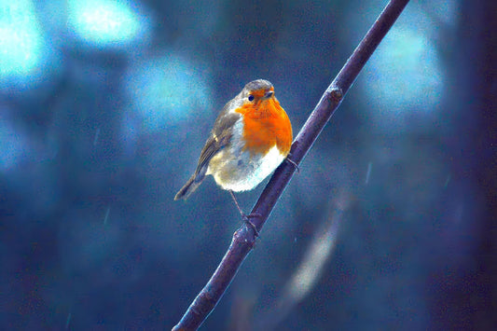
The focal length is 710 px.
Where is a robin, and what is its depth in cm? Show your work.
Pixel: (243, 143)
Opposite edges: (187, 197), (273, 87)
Apparent size = √((273 − 187)² + (197 − 87)²) = 140 px
True size ≈ 12.5 cm
Distance = focal length × true size ÷ apparent size = 710 × 12.5 ÷ 140 = 63.4 cm
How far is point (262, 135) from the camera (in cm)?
62.0
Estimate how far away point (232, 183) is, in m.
0.672
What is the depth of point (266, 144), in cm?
61.5
